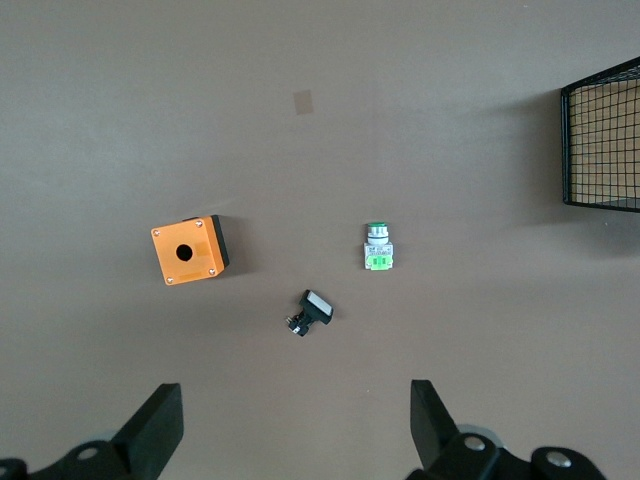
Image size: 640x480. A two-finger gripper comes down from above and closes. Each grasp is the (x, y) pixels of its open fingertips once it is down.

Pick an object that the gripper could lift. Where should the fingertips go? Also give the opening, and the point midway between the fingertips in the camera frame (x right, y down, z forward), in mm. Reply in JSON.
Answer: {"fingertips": [[357, 244], [397, 244]], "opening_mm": 56, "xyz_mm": [77, 0, 545]}

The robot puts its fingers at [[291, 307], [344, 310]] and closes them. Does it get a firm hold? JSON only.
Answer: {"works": true}

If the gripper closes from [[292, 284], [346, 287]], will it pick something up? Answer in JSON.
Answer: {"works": false, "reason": "slips"}

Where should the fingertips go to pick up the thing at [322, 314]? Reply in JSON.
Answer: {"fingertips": [[304, 316], [329, 291]]}

